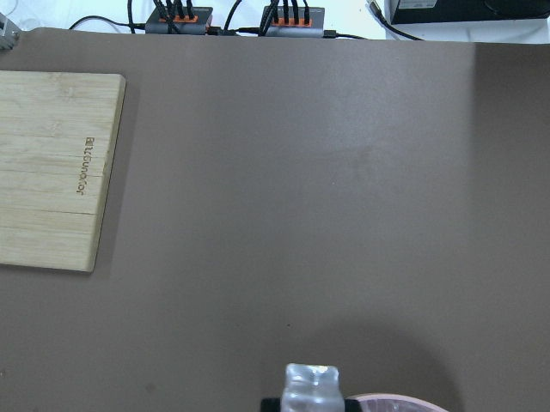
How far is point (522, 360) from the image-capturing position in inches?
15.68

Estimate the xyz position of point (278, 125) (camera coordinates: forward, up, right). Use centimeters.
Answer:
(47.1, 9.4, 0.2)

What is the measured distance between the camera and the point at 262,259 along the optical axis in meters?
0.440

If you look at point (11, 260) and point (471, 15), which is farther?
point (471, 15)

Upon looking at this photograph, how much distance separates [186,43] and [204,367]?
38.9 centimetres

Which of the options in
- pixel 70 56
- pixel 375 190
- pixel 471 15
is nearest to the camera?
pixel 375 190

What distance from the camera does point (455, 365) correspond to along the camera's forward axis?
1.320 feet

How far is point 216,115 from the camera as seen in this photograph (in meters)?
0.480

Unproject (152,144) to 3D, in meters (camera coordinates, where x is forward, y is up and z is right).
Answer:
(0.479, 0.073, -0.149)

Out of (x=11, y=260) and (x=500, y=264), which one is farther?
(x=11, y=260)

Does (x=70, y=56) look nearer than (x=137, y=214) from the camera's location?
No

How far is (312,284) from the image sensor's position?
1.413ft

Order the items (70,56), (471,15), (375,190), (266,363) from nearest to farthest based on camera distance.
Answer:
(266,363)
(375,190)
(70,56)
(471,15)

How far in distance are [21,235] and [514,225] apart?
0.547m

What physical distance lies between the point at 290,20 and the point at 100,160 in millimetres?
334

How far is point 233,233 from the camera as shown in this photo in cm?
44.9

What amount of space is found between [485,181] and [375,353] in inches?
8.74

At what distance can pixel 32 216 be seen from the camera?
17.96 inches

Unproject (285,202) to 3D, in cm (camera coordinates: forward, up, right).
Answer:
(45.1, 0.3, 1.1)

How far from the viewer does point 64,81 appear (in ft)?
1.604

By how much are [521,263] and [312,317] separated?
0.745 ft

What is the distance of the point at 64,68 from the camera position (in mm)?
508

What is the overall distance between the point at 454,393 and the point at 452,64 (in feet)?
1.193
